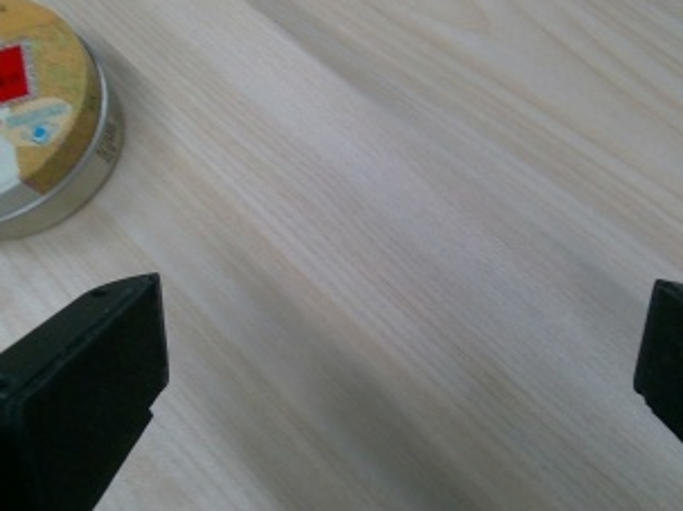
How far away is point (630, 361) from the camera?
0.133 m

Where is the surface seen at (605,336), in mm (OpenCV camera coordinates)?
(74, 23, 135)

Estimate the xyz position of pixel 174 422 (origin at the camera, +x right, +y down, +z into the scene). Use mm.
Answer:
(-44, 44, 131)

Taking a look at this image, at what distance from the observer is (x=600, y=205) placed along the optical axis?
0.146m

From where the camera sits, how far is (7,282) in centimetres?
14.3

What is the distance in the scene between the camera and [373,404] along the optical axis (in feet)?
0.430

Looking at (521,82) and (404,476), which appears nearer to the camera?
(404,476)

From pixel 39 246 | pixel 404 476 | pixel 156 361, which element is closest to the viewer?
pixel 156 361

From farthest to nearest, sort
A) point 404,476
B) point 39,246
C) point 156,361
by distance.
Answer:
point 39,246, point 404,476, point 156,361

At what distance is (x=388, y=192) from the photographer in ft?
0.487

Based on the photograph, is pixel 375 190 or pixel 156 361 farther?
pixel 375 190

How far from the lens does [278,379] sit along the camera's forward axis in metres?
0.133

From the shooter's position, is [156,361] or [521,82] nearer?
[156,361]

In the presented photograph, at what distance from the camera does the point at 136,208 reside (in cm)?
14.9

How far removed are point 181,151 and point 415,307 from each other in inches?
3.42

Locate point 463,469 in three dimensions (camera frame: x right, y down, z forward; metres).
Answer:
(0.032, 0.055, 0.126)

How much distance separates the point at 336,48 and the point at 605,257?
10.8cm

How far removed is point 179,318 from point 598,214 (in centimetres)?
12.7

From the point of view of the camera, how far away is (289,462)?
12.7 centimetres

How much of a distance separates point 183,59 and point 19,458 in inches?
5.58

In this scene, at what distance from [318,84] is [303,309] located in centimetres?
7.5

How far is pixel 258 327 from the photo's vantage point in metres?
0.138

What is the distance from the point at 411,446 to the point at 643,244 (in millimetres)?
90
